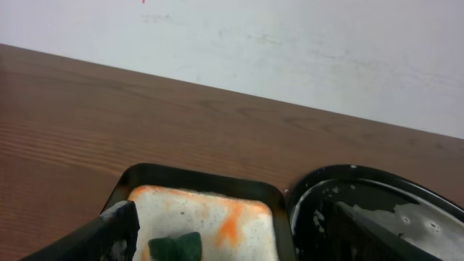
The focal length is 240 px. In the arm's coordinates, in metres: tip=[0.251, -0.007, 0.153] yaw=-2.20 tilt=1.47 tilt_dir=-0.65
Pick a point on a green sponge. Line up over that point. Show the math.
Green sponge: at (181, 249)
Spot straight below the gripper: below the image
Offset right in the image ≈ -0.017 m
Offset up in the image ≈ 0.062 m
Image right, in the arm's axes = (cos(yaw), sin(yaw)) = (cos(-2.20), sin(-2.20)) = (-0.589, -0.808)
Image up, in the arm's axes = (-sin(yaw), cos(yaw)) = (0.808, -0.589)
Move = offset right × image right + offset up × image up = -0.017 × (-0.589, -0.808) + 0.062 × (0.808, -0.589) = (0.060, -0.023) m
Target = tip + move = (0.251, -0.007) + (0.060, -0.023) = (0.311, -0.030) m
Length of the move = √(0.060² + (-0.023)²) = 0.064 m
Lined up before the move (within 0.02 m)? 0.064 ≥ 0.02, so no
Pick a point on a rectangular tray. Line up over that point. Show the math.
Rectangular tray: at (146, 173)
Spot straight below the gripper: below the image
Offset right in the image ≈ -0.078 m
Offset up in the image ≈ 0.156 m
Image right, in the arm's axes = (cos(yaw), sin(yaw)) = (cos(-2.20), sin(-2.20)) = (-0.589, -0.808)
Image up, in the arm's axes = (-sin(yaw), cos(yaw)) = (0.808, -0.589)
Move = offset right × image right + offset up × image up = -0.078 × (-0.589, -0.808) + 0.156 × (0.808, -0.589) = (0.172, -0.029) m
Target = tip + move = (0.251, -0.007) + (0.172, -0.029) = (0.423, -0.036) m
Length of the move = √(0.172² + (-0.029)²) = 0.174 m
Lined up before the move (within 0.02 m)? 0.174 ≥ 0.02, so no
